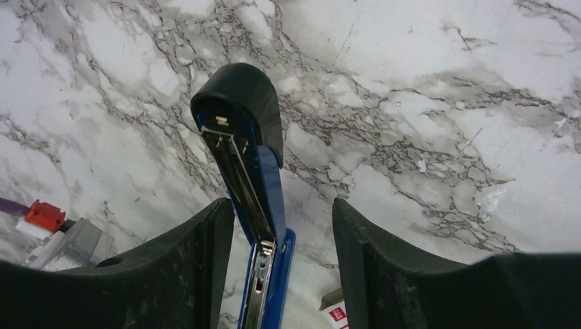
direct distance pixel (478, 155)–pixel (440, 123) (millimetres) = 33
pixel (446, 301) z distance from camera (millimetres) = 43
farther from viewpoint pixel (458, 173) vs pixel (147, 268) = pixel (458, 173)
